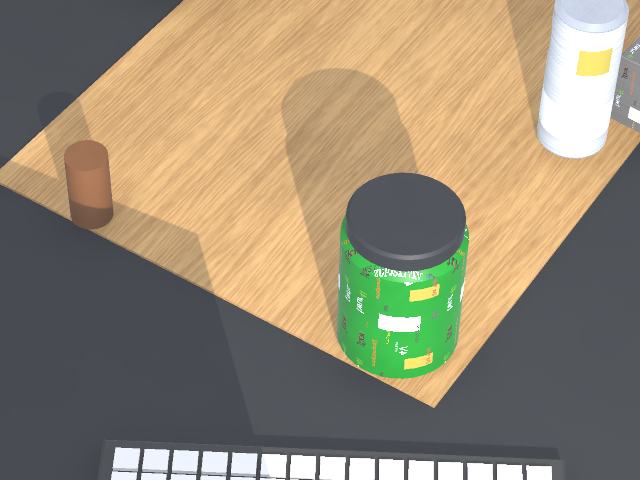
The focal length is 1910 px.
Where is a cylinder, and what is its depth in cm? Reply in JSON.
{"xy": [88, 184], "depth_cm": 135.1}
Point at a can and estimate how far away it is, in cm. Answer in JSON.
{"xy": [581, 75], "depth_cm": 137.5}
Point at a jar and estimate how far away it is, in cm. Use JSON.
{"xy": [401, 275], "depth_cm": 121.7}
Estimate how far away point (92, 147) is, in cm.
135.7
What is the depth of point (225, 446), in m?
1.242
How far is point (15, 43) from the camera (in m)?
1.523
